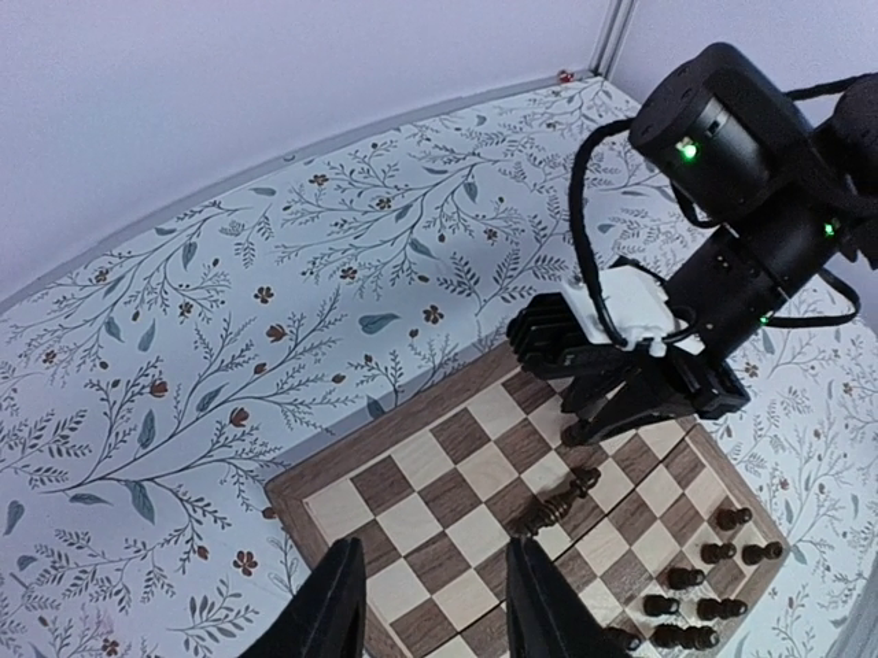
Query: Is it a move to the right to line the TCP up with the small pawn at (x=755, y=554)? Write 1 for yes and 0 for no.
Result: 1
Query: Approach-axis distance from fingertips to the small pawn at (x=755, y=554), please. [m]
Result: The small pawn at (x=755, y=554) is 0.098 m ahead.
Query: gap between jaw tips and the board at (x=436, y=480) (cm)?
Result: That's about 19.7 cm.
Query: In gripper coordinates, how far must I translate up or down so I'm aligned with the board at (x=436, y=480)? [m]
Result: Shift 0.126 m down.
